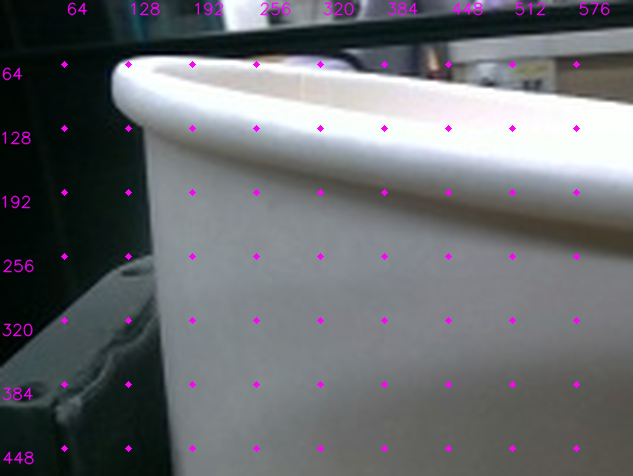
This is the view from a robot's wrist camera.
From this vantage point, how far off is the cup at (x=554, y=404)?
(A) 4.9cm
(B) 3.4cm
A
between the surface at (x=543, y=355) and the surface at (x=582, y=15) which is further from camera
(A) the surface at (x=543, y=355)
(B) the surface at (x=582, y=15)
B
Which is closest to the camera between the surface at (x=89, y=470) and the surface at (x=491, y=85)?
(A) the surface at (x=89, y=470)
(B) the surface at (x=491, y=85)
A
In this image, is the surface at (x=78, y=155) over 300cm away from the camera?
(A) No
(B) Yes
A
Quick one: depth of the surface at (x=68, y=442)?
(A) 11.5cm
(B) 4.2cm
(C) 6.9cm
C
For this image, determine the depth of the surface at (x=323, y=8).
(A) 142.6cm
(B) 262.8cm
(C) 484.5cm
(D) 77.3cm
C
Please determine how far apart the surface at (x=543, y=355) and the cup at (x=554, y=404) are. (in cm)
0.4cm
